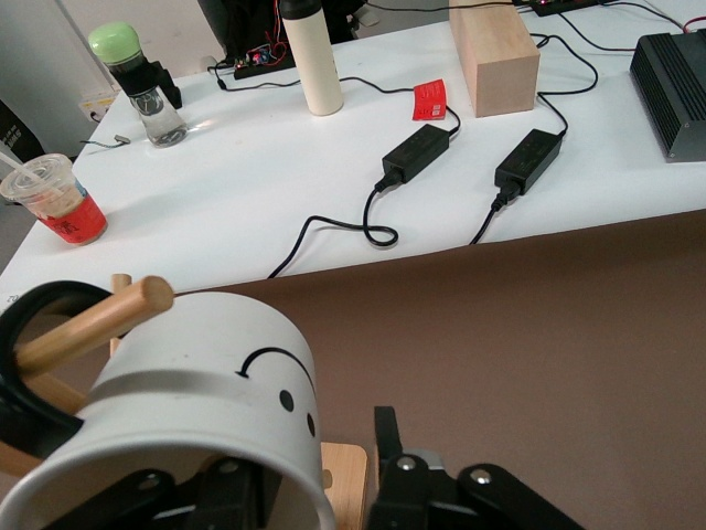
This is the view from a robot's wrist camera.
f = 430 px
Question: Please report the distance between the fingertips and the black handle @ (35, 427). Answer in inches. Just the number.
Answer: 3.7

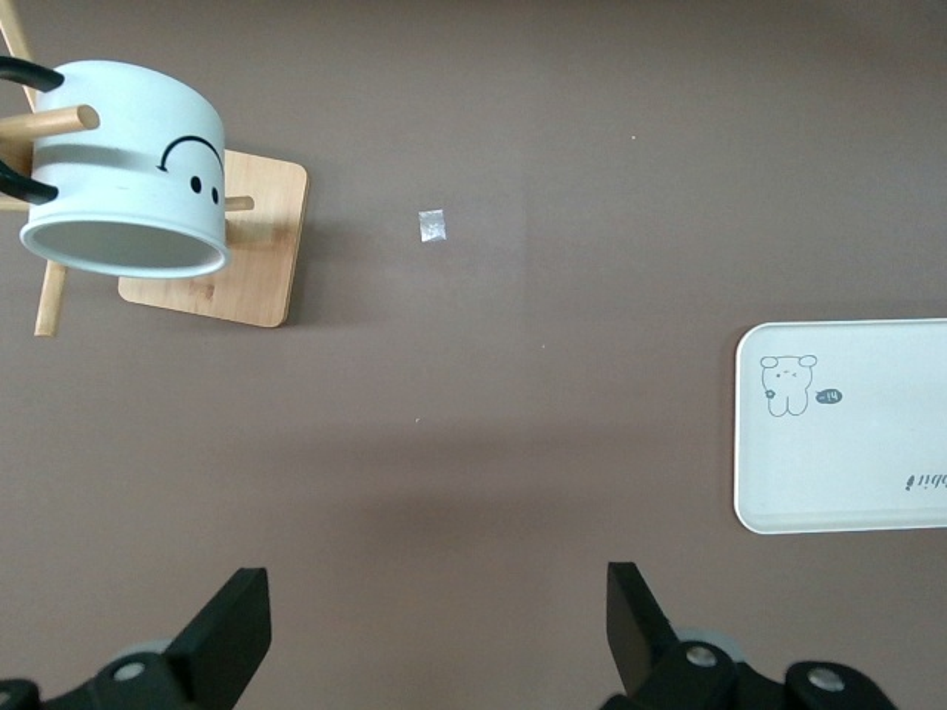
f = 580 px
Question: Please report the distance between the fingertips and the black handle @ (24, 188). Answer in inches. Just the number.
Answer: 10.1

